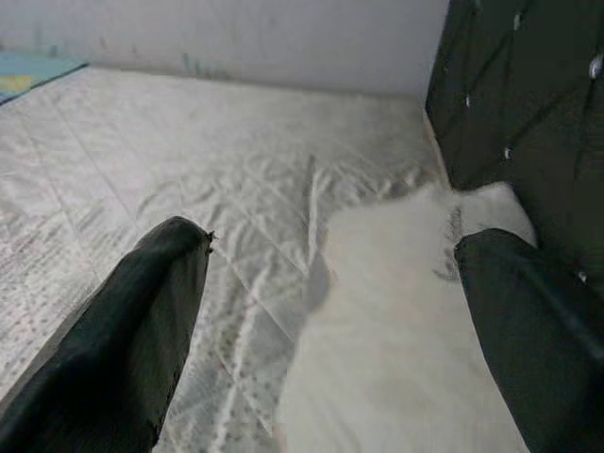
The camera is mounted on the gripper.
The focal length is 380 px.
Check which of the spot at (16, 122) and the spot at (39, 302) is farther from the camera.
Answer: The spot at (16, 122) is more distant.
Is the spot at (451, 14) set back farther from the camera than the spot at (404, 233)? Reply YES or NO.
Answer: YES
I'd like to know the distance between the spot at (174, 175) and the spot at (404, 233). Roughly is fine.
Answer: Roughly 57 centimetres.
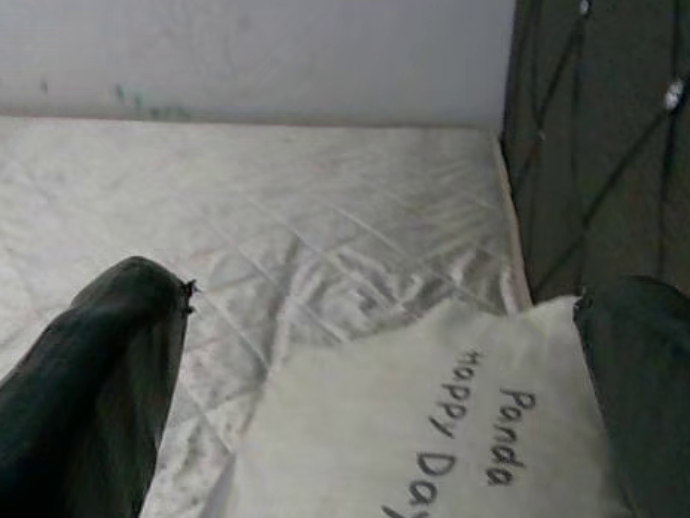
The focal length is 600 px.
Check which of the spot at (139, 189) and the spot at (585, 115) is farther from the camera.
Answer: The spot at (139, 189) is more distant.
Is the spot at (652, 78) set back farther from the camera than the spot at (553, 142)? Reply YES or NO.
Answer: NO
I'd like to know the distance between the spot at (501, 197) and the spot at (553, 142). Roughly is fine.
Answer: Roughly 28 centimetres.
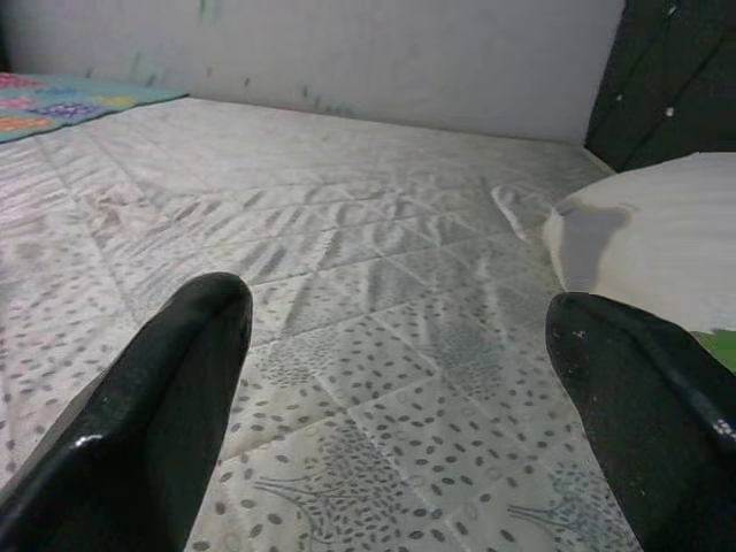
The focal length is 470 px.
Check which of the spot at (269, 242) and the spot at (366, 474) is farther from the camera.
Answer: The spot at (269, 242) is more distant.
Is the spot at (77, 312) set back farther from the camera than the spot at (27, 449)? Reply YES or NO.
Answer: YES
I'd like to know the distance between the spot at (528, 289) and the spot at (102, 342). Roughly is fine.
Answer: Roughly 45 centimetres.
